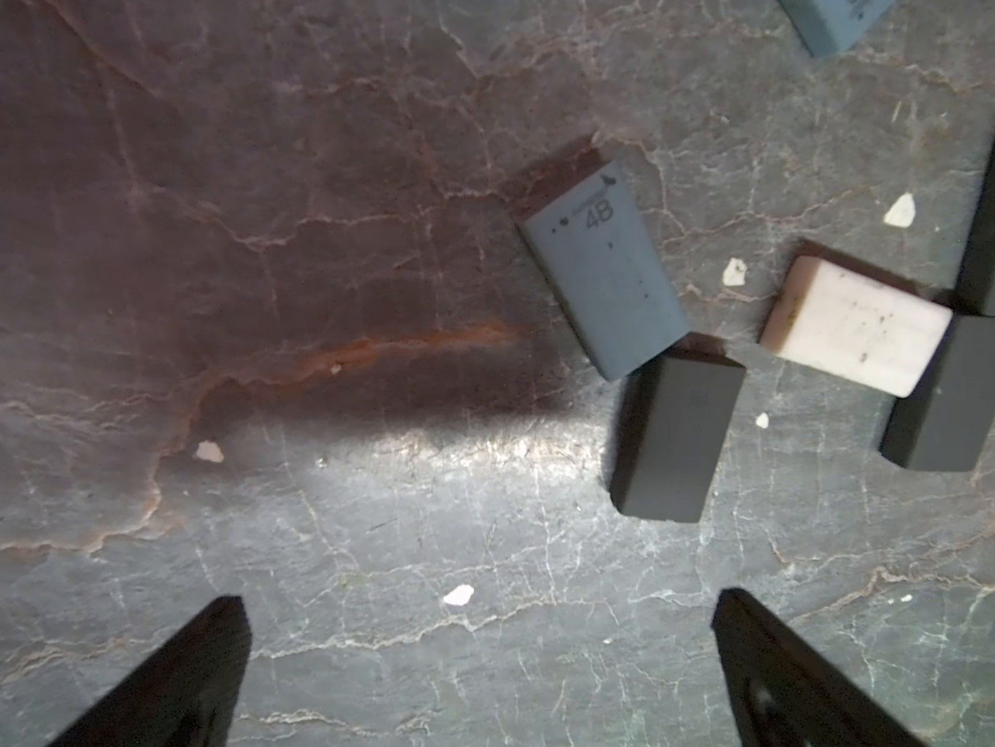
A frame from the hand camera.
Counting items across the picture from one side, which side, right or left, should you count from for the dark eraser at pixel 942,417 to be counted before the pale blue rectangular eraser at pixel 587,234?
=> right
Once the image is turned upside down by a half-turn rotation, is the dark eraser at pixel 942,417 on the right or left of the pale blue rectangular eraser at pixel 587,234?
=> left
